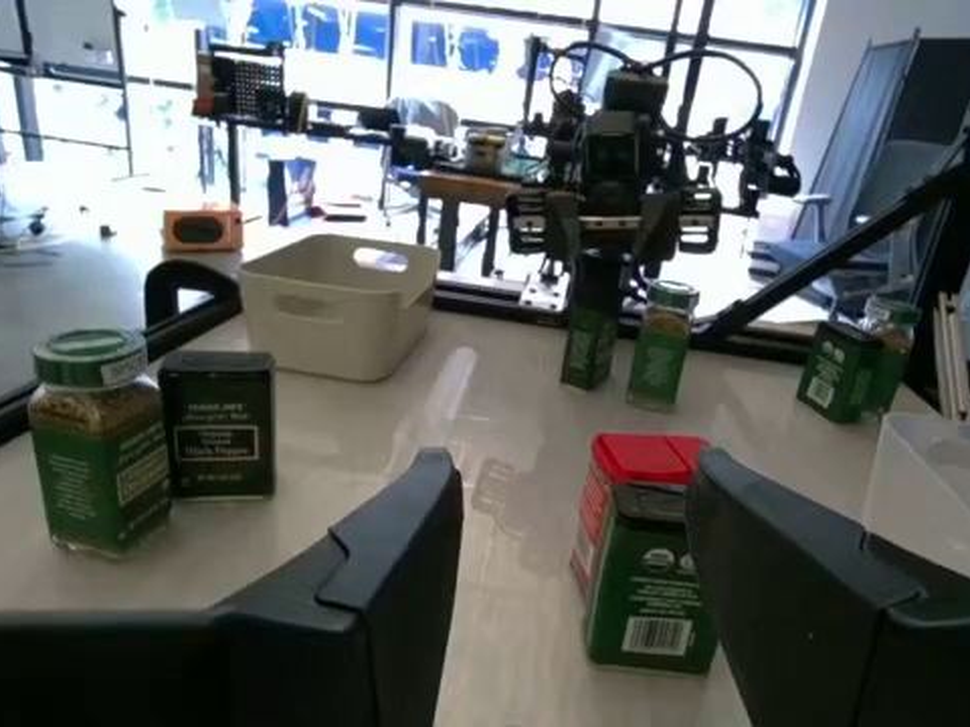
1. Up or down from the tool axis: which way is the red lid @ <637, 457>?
down
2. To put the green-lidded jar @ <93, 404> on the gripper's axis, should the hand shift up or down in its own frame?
down
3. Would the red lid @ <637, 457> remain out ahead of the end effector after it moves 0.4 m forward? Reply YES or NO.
NO
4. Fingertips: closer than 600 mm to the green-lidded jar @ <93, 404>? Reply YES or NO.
YES
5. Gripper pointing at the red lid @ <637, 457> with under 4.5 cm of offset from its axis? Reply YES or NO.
NO
